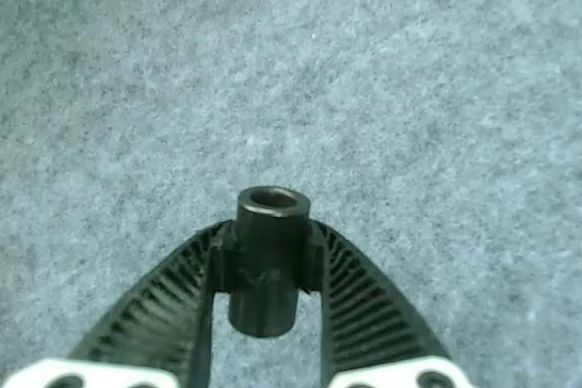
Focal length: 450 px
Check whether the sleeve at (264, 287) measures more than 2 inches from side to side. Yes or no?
No.
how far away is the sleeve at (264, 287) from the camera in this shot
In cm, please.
Around 11.0 centimeters.
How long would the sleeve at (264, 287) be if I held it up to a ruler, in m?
Around 0.038 meters.
